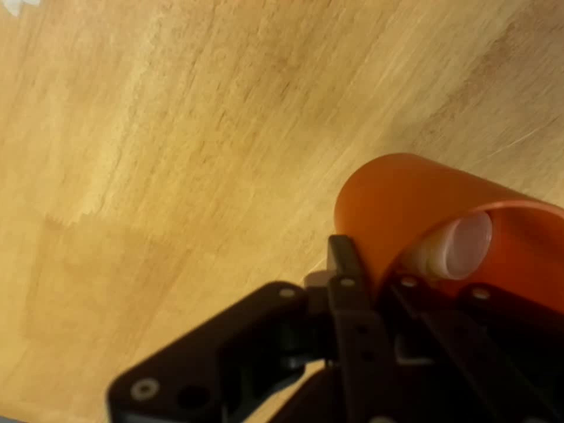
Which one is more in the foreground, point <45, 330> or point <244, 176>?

point <244, 176>

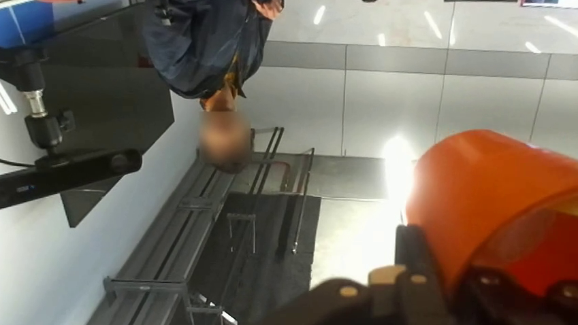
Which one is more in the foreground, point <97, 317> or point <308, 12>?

point <97, 317>

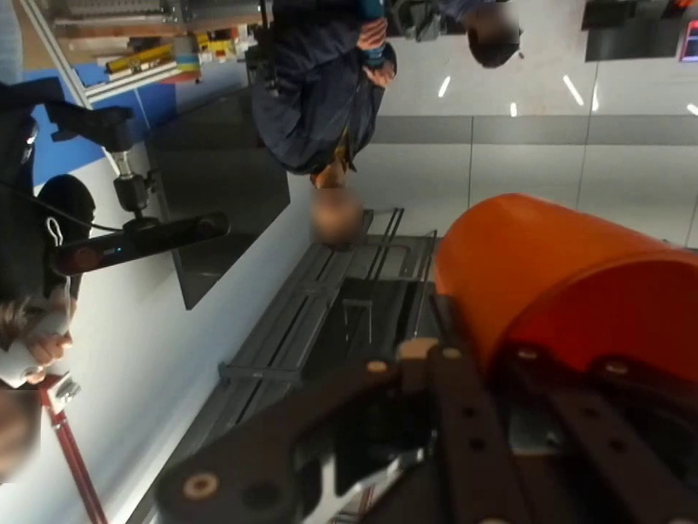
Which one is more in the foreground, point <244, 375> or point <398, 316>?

point <244, 375>

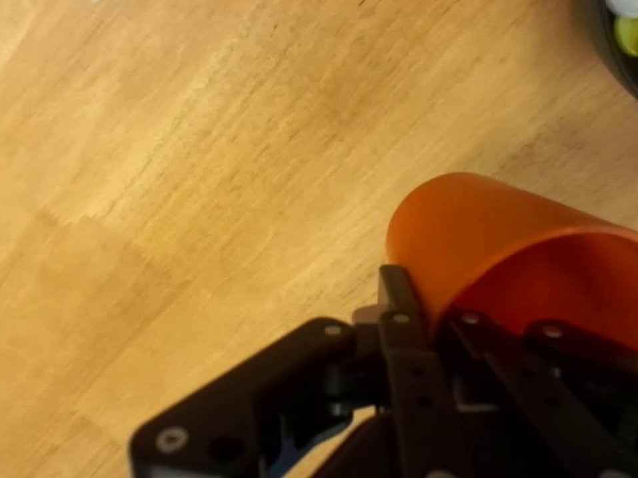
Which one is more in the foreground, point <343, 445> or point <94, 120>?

point <343, 445>

